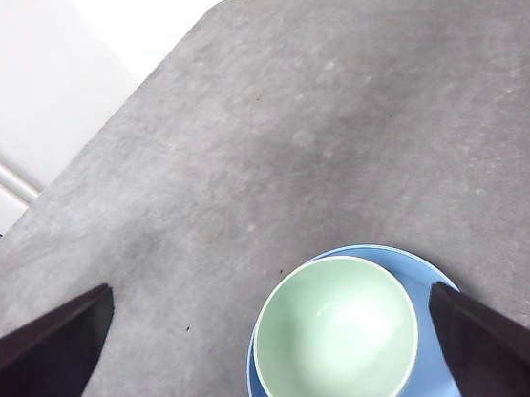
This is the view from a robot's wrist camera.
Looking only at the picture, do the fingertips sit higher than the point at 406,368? Yes.
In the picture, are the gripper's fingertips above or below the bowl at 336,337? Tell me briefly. In the picture, the gripper's fingertips are above the bowl at 336,337.
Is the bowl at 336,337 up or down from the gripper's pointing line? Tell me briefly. The gripper should go down.
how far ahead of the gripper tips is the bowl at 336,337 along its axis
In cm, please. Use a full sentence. The along-axis distance from the fingertips to the bowl at 336,337 works out to 21.6 centimeters.
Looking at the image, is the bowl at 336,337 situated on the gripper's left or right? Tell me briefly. The bowl at 336,337 lies to the gripper's right.
